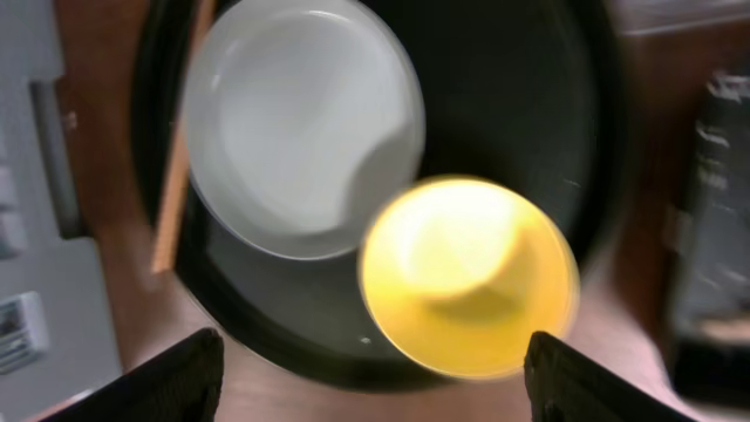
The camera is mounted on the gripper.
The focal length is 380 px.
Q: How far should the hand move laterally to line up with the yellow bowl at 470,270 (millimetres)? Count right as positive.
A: +67
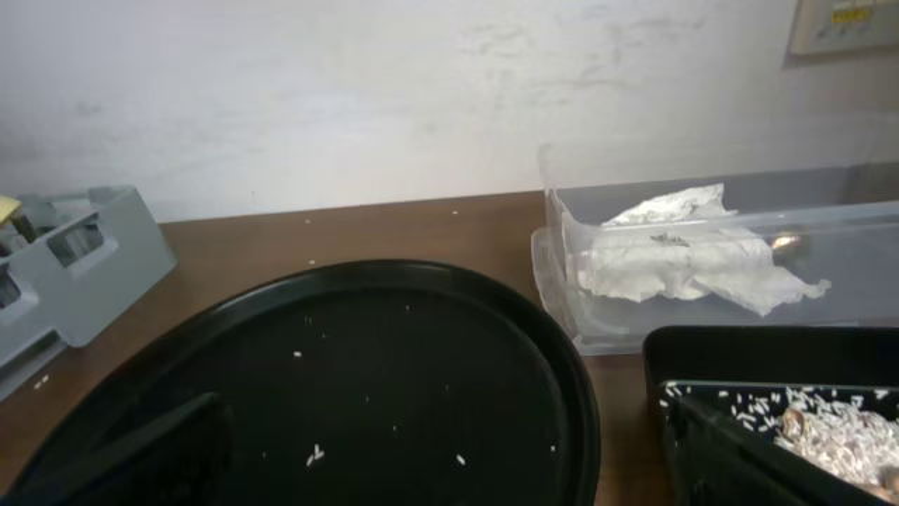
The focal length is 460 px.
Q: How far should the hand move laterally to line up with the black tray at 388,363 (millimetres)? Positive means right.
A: -46
